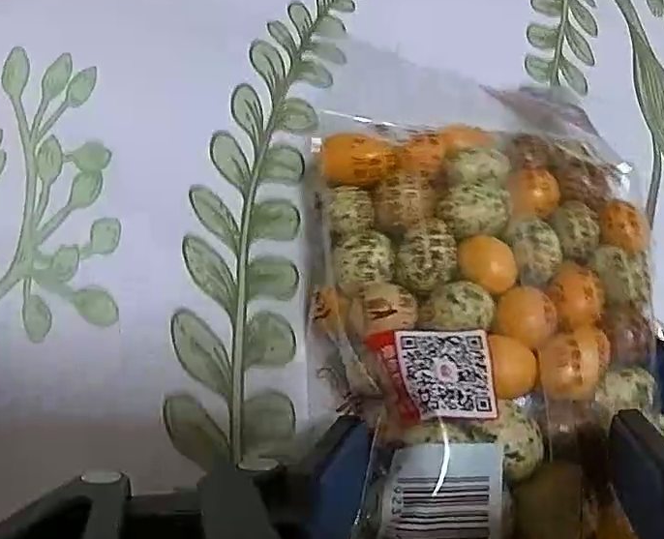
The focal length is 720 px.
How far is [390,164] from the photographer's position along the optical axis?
163 mm

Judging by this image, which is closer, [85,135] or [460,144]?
[460,144]

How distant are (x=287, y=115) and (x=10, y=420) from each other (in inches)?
4.61

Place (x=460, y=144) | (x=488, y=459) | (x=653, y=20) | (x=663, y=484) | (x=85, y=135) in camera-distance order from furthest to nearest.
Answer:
1. (x=653, y=20)
2. (x=85, y=135)
3. (x=460, y=144)
4. (x=488, y=459)
5. (x=663, y=484)

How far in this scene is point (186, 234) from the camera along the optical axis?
189 millimetres

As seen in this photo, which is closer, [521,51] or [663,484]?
[663,484]

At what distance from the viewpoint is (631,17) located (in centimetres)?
29.8

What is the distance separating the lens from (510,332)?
0.479 ft

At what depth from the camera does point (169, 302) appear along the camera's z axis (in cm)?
18.1

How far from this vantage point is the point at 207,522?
88 millimetres

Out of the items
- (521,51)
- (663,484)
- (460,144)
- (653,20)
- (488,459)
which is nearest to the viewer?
(663,484)

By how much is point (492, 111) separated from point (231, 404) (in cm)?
13.6

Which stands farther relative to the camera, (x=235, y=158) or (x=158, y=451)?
(x=235, y=158)

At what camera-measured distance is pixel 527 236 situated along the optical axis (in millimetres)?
156

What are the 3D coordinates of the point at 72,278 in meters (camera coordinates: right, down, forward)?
(-0.066, 0.002, 0.174)

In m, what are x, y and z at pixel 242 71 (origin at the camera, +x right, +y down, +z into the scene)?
(-0.029, -0.060, 0.214)

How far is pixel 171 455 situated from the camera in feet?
0.554

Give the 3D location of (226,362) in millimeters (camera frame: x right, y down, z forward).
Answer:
(-27, 23, 181)

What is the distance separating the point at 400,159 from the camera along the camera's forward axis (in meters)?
0.164

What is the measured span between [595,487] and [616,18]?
0.758 feet

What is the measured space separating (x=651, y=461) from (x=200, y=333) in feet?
0.375

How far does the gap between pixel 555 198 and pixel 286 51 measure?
0.105 m

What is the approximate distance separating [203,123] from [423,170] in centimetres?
7.3
